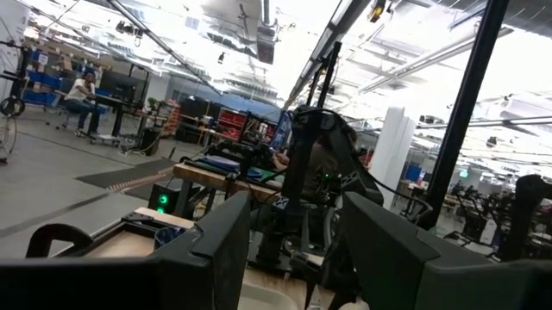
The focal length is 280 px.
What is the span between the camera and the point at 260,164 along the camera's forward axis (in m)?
1.96

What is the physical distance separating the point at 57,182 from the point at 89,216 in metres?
0.88

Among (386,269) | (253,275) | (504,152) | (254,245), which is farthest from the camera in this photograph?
(504,152)

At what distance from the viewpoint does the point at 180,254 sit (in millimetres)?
60

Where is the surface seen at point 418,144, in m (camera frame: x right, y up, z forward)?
(2.454, 0.225, 4.845)

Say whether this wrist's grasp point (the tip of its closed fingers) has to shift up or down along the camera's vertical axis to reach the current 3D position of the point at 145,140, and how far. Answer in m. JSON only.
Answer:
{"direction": "up", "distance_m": 0.339}

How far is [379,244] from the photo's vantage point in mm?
76

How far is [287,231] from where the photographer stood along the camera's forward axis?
69.6cm

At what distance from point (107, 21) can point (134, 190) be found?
3774 mm

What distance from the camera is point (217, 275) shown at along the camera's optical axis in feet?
0.21

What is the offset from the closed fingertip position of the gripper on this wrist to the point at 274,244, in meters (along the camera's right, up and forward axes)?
(-0.018, -0.203, 0.602)

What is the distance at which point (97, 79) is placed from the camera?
5253 millimetres

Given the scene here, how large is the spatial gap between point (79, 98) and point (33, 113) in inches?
44.00

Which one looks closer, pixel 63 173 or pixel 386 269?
pixel 386 269

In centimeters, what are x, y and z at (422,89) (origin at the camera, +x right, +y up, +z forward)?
(228.8, 108.0, 440.2)

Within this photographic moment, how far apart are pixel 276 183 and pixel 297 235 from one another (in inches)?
48.40

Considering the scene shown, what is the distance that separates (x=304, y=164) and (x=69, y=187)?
3349 mm

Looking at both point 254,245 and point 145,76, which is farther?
point 145,76

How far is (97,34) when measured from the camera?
5.28m

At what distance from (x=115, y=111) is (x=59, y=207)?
134.21 inches

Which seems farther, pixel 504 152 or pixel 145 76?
pixel 145 76

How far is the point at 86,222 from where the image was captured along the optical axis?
2.44 meters

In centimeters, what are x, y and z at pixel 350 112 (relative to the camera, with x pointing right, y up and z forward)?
(136.8, 84.4, 525.7)

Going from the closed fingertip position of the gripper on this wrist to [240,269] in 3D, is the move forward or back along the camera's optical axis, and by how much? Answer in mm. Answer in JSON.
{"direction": "back", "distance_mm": 22}

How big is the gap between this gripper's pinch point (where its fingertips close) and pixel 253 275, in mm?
604

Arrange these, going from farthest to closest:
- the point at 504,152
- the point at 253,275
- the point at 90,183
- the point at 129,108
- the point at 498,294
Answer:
the point at 129,108, the point at 504,152, the point at 90,183, the point at 253,275, the point at 498,294

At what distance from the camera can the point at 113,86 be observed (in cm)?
531.8
